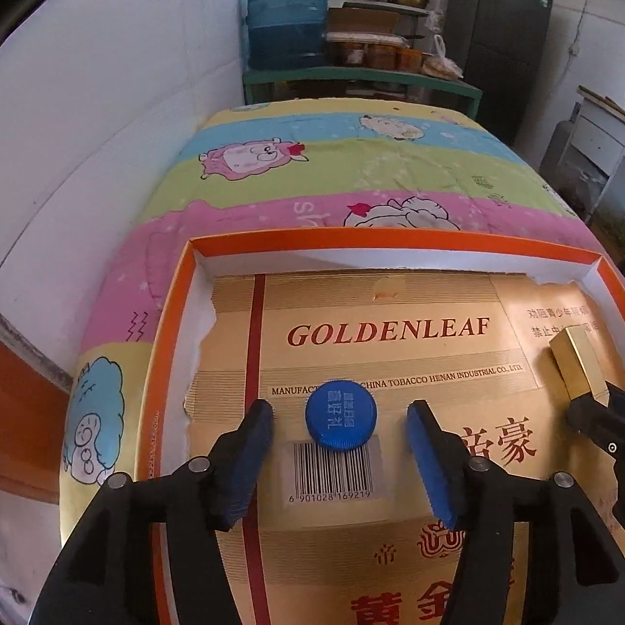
Can the hand, opened 5.3 centimetres, get around the blue bottle cap?
yep
Where along the depth axis is the blue bottle cap, counting from the camera, in cm? Don't use digits.
eleven centimetres
